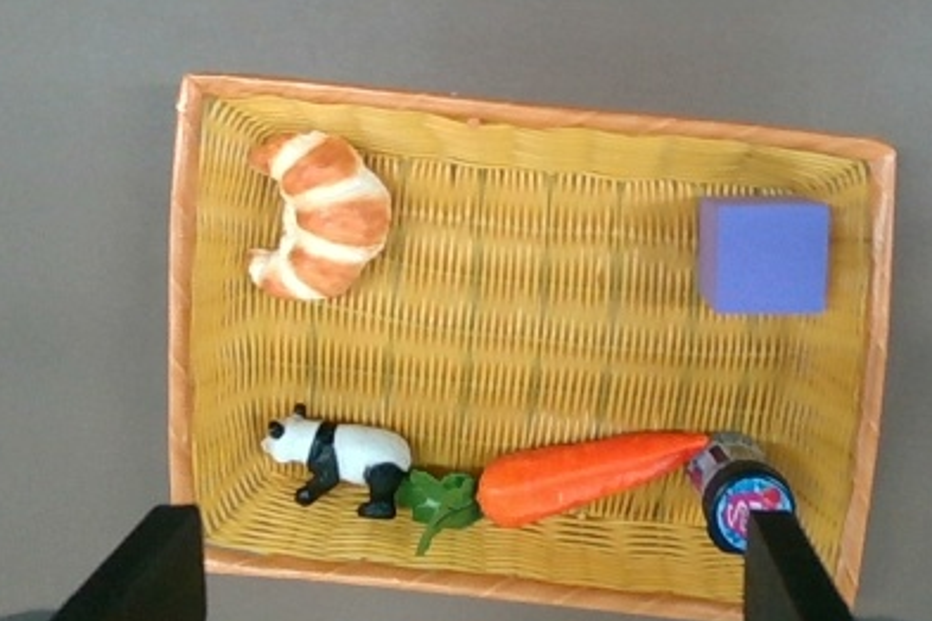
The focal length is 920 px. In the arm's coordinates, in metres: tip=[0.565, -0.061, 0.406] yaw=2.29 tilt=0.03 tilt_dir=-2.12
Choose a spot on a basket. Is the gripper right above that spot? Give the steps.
Basket: at (527, 314)
Where the gripper would land: (522, 278)
Error right in the picture ≈ 0.003 m
Error up in the picture ≈ -0.022 m
Picture right, in the arm's axes = (cos(yaw), sin(yaw)) = (cos(2.29), sin(2.29)) = (-0.659, 0.752)
Picture up, in the arm's axes = (-sin(yaw), cos(yaw)) = (-0.752, -0.659)
Move = error right * picture right + error up * picture up = 0.003 * (-0.659, 0.752) + (-0.022) * (-0.752, -0.659) = (0.015, 0.017) m
Target = tip + move = (0.565, -0.061) + (0.015, 0.017) = (0.580, -0.044) m
Length of the move = sqrt(0.015^2 + 0.017^2) = 0.023 m
Lined up (within 0.02 m)? 0.023 >= 0.02, so no
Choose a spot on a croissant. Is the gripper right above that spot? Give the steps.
Croissant: at (337, 205)
Where the gripper would land: (522, 278)
Error right in the picture ≈ -0.102 m
Error up in the picture ≈ 0.049 m
Picture right, in the arm's axes = (cos(yaw), sin(yaw)) = (cos(2.29), sin(2.29)) = (-0.659, 0.752)
Picture up, in the arm's axes = (-sin(yaw), cos(yaw)) = (-0.752, -0.659)
Move = error right * picture right + error up * picture up = -0.102 * (-0.659, 0.752) + 0.049 * (-0.752, -0.659) = (0.030, -0.109) m
Target = tip + move = (0.565, -0.061) + (0.030, -0.109) = (0.595, -0.170) m
Length of the move = sqrt(0.030^2 + (-0.109)^2) = 0.113 m
Lined up (within 0.02 m)? 0.113 >= 0.02, so no
